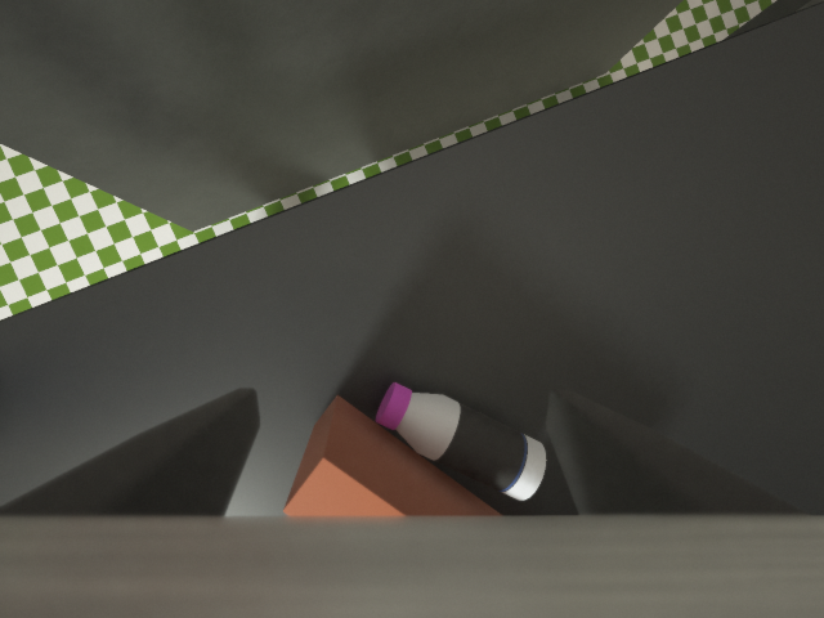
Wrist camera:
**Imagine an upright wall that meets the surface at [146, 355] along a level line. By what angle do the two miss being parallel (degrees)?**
90

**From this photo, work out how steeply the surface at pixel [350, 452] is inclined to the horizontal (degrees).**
90

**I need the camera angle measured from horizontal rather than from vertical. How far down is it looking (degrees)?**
82

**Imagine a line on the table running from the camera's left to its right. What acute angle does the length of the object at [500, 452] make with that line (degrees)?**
27

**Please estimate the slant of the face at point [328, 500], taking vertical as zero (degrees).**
90

